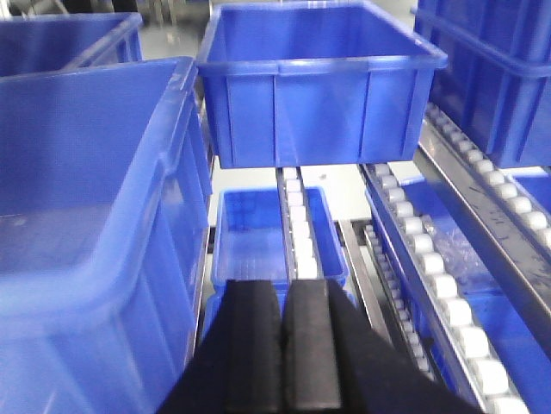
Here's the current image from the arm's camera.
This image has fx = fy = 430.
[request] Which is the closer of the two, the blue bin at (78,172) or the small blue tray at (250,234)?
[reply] the blue bin
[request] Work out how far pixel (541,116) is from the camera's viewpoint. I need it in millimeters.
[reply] 613 millimeters
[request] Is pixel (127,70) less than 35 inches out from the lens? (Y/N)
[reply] Y
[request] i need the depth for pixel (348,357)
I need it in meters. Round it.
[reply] 0.08 meters
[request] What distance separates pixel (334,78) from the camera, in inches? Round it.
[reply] 24 inches
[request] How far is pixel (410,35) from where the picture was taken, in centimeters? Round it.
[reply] 67 centimeters
